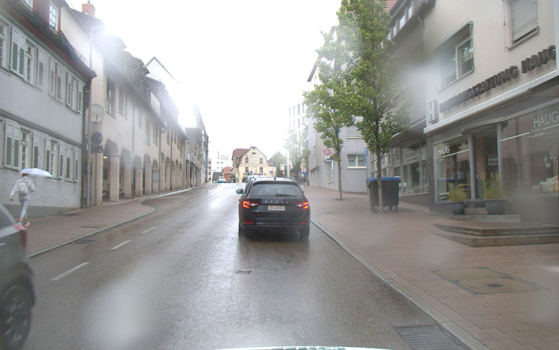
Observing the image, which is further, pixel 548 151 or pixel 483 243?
pixel 548 151

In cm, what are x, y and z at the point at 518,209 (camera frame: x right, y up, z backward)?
(625, -94, -1253)

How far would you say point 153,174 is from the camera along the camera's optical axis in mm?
41763

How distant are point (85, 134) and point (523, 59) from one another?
17.8 m

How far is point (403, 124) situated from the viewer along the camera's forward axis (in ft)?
62.7

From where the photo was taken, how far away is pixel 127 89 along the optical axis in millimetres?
30005

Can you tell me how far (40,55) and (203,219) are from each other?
807 centimetres

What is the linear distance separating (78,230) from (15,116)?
14.5ft

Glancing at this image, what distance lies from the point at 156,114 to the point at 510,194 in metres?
29.5

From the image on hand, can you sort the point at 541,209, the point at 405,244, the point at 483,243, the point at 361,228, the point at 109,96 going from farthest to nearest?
1. the point at 109,96
2. the point at 361,228
3. the point at 541,209
4. the point at 405,244
5. the point at 483,243

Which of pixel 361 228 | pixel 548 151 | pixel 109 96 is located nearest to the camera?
pixel 361 228

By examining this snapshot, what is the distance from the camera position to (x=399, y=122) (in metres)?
18.9

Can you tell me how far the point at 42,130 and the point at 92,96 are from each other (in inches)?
313

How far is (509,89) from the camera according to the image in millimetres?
12964

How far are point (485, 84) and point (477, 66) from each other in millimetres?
929

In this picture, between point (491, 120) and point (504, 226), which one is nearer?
point (504, 226)

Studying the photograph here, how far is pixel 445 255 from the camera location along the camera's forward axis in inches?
349

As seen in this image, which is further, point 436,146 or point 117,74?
point 117,74

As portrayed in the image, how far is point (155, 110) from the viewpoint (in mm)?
42763

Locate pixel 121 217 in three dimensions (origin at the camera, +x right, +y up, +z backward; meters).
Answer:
(-6.41, -1.69, -18.54)

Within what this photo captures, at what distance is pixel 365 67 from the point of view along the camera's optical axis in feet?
59.2

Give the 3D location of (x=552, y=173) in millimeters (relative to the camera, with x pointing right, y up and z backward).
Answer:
(19443, -117, -34019)

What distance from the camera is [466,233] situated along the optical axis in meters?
11.1
